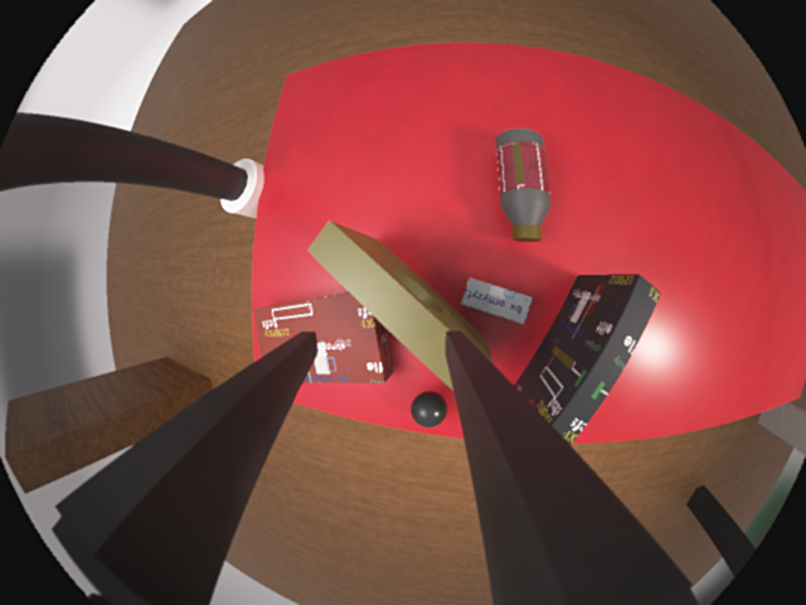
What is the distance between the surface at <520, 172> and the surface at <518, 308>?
About 13 cm.

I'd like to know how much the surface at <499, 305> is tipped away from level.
About 0 deg.

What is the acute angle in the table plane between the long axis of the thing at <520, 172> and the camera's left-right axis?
About 89 deg.

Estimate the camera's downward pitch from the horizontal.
About 75 deg.

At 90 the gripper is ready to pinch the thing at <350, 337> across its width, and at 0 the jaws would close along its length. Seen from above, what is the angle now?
About 8 deg.

